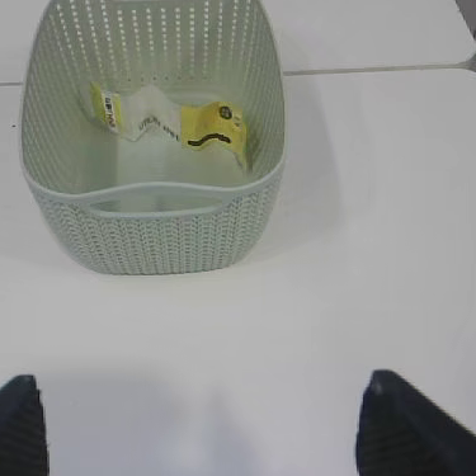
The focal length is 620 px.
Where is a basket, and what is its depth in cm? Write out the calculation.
Pixel: (152, 234)
Edge pixels: (20, 127), (284, 127)
Size in the image = 284 − 20 = 264 px
Actual size ≈ 15.8 cm
Depth = focal length × actual size / size in the image = 620 × 15.8 / 264 = 37.1 cm
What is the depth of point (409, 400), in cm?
10.2
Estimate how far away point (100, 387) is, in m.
0.363
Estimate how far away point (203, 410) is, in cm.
35.3
